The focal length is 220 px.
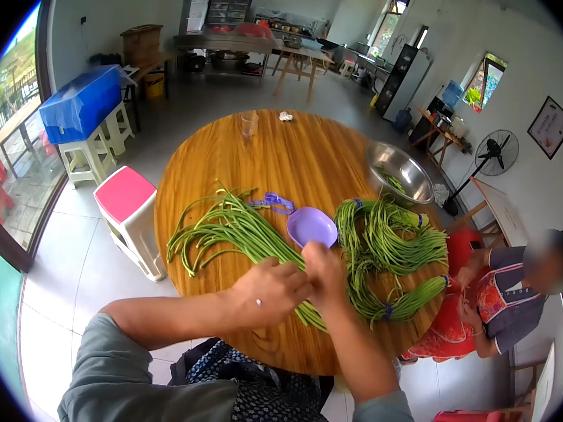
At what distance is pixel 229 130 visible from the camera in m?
0.794

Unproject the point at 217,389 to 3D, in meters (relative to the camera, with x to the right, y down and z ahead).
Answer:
(-0.099, 0.261, 0.229)

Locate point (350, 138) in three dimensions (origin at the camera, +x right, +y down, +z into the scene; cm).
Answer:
(34.5, -36.5, 101.0)

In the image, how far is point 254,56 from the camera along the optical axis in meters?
3.050

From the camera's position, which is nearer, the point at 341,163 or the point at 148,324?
the point at 148,324

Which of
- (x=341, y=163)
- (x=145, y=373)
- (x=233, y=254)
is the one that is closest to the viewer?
(x=145, y=373)

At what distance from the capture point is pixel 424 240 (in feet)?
2.098

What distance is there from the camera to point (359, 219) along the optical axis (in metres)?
0.654

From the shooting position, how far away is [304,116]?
3.317ft

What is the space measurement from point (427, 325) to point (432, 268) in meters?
0.227

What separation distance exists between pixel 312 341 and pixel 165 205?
49.9 cm

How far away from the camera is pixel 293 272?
11.50 inches

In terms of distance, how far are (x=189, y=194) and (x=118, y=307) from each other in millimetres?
398

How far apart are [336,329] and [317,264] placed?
0.379ft

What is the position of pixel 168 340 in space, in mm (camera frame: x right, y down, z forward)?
(-158, 177, 230)

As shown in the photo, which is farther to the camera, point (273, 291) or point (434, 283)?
point (434, 283)

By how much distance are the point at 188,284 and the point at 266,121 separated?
742mm

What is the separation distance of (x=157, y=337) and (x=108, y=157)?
172.4 cm

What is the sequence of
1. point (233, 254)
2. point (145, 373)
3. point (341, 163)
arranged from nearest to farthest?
1. point (145, 373)
2. point (233, 254)
3. point (341, 163)

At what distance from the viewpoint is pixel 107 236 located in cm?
106.2

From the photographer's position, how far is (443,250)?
0.656m

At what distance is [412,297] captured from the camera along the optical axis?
18.86 inches
